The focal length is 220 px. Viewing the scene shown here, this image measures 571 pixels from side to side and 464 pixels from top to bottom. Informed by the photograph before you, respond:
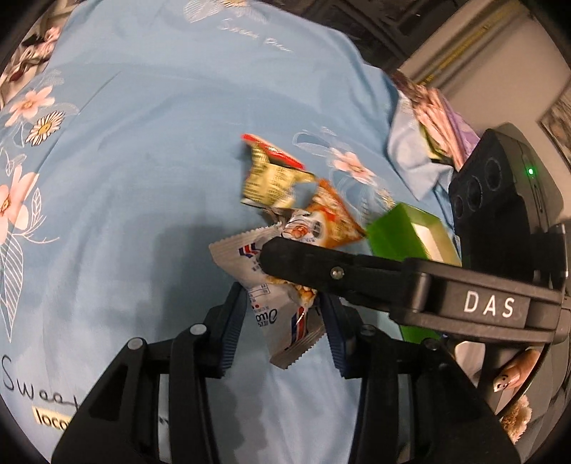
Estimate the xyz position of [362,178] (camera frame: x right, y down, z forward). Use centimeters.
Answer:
(14.2, -10.3, 38.3)

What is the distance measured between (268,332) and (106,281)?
127mm

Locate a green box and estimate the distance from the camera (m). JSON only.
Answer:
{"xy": [403, 236], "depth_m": 0.260}

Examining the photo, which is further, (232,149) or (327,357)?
(232,149)

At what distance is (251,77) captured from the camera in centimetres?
37.6

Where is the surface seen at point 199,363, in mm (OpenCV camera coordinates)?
(-30, 45, 62)

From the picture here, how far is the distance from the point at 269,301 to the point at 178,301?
0.079 m

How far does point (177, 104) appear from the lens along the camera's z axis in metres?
0.254

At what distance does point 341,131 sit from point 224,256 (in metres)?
0.478

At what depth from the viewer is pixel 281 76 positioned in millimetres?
400

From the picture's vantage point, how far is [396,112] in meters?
0.511

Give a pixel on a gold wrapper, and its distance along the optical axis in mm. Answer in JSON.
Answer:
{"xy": [271, 182], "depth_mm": 213}

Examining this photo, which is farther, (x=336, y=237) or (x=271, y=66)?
(x=271, y=66)

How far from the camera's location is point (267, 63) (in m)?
0.372

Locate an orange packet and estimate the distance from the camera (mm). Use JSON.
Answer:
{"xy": [332, 221], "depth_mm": 219}

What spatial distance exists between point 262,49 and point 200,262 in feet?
1.511

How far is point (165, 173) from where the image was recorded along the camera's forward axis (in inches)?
7.60

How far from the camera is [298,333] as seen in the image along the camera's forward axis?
0.117 m

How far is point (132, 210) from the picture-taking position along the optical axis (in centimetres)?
15.8
